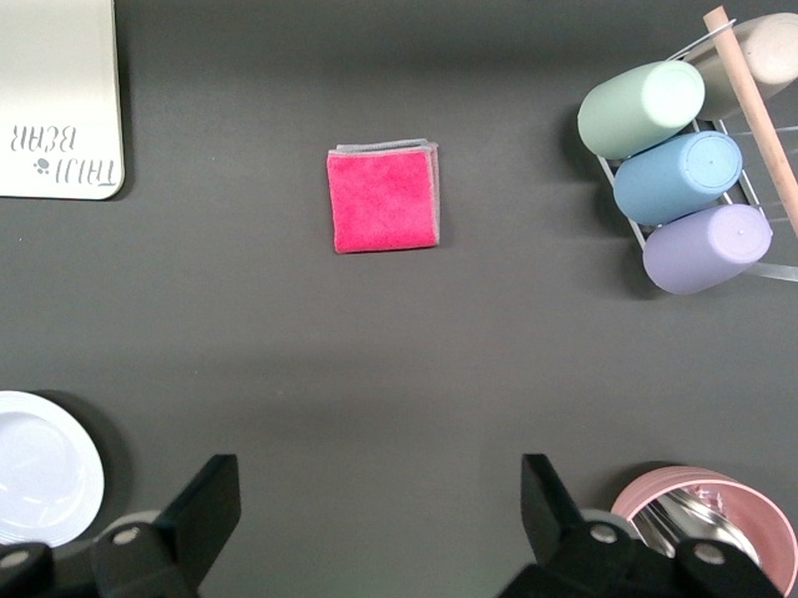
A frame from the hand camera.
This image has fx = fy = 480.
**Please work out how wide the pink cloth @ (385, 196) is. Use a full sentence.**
To fit around the pink cloth @ (385, 196), the fingers should spread 12.4 cm.

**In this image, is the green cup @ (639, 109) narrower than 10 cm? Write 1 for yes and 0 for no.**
1

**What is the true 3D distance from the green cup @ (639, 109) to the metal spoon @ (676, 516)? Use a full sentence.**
The real-world distance between the green cup @ (639, 109) and the metal spoon @ (676, 516) is approximately 47.5 cm.

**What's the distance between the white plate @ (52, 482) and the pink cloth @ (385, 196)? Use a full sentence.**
The distance separating the white plate @ (52, 482) and the pink cloth @ (385, 196) is roughly 59.8 cm.

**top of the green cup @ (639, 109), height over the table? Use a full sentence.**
The top of the green cup @ (639, 109) is 13.7 cm above the table.

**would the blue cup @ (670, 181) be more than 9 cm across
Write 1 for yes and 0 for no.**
0

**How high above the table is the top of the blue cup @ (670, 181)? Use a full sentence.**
Measured up from the table, the highest point of the blue cup @ (670, 181) is at 13.6 cm.

